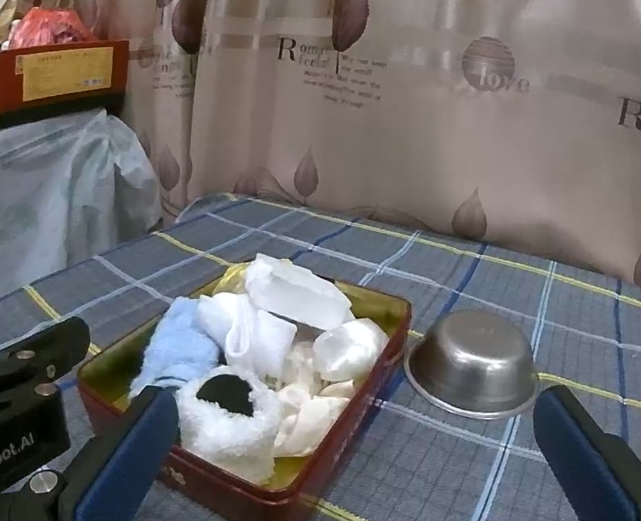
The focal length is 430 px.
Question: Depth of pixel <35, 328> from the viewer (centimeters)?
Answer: 36.0

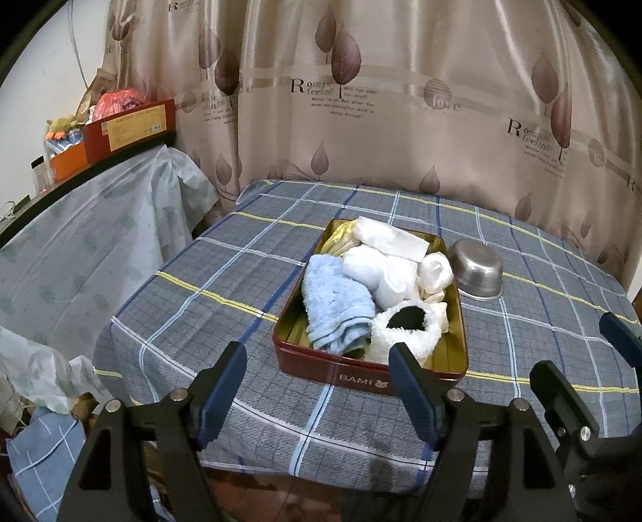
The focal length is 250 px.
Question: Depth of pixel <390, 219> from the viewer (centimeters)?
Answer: 46.6

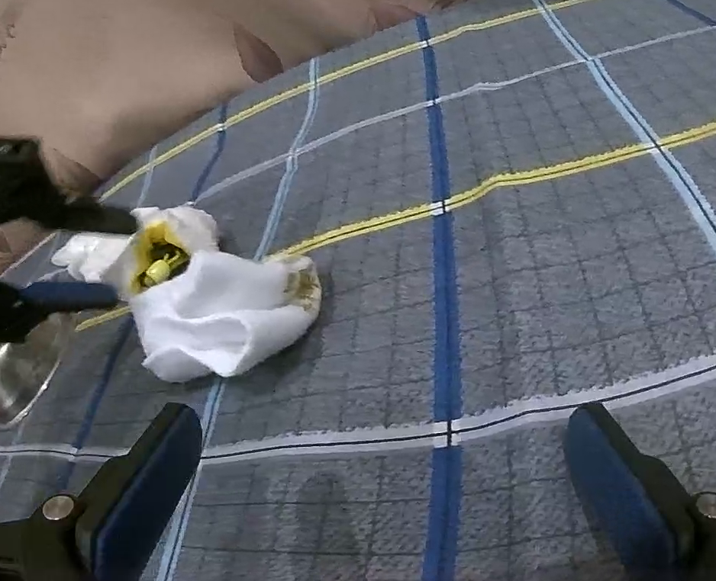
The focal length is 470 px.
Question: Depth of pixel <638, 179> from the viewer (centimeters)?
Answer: 15.9

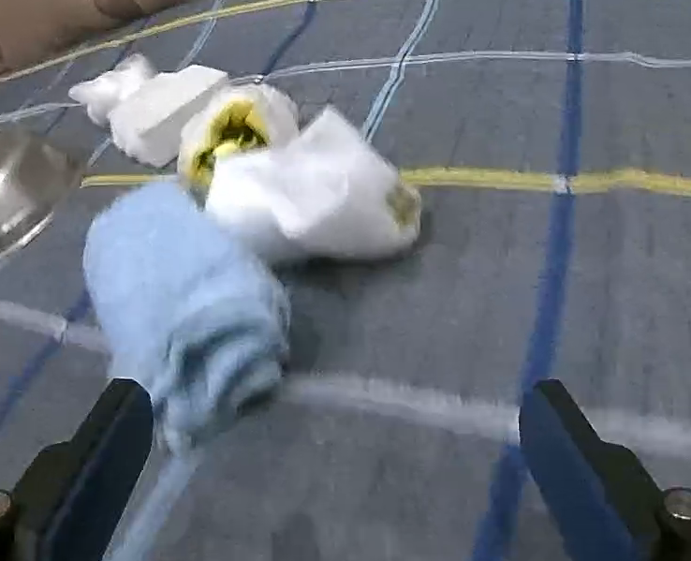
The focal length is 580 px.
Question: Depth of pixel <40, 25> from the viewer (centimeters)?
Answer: 57.6

